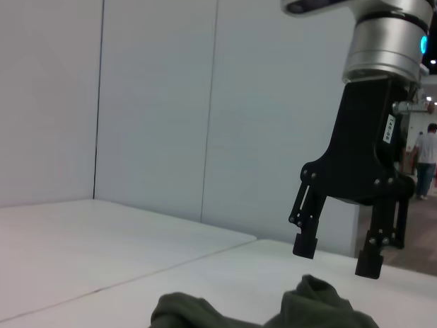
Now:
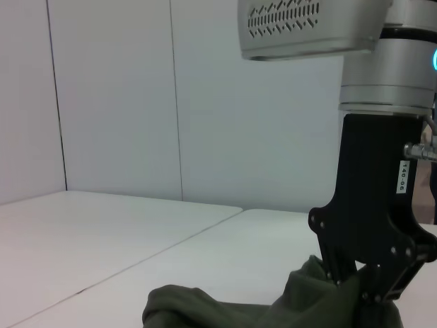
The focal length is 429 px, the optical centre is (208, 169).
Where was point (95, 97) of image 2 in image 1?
[133, 114]
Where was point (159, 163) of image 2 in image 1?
[183, 183]
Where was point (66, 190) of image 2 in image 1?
[93, 198]
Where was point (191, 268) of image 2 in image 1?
[201, 285]
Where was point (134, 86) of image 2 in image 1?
[170, 108]
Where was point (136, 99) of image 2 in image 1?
[171, 121]
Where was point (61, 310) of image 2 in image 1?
[78, 304]
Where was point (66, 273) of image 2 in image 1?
[85, 273]
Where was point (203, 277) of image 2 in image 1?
[211, 294]
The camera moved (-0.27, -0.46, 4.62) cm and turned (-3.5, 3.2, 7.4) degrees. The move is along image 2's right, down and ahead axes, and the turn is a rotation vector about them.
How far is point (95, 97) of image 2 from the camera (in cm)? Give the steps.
Same point in image 1: (133, 114)
Lens distortion: small
With the camera's turn undone = (133, 114) rotated by (3.5, -3.2, -7.4) degrees = (99, 98)
Parallax in x = 99 − 95 = 4 px, too small to triangulate
Depth by eye ≈ 116.4 cm
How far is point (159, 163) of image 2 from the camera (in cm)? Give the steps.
Same point in image 1: (183, 183)
Lens distortion: small
With the camera's turn undone = (183, 183) rotated by (3.5, -3.2, -7.4) degrees = (159, 162)
Parallax in y = 162 − 163 = -1 px, too small to triangulate
Depth by eye ≈ 110.2 cm
